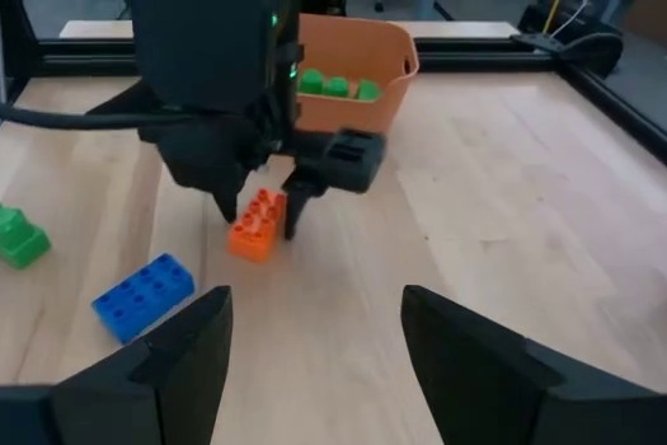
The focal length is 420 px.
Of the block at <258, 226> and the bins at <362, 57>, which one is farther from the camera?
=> The bins is deeper.
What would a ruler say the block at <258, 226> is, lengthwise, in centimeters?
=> around 6.3 centimeters
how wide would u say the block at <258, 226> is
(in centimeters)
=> 3.5 centimeters wide.
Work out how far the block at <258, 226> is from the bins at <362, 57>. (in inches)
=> About 12.0 inches apart.
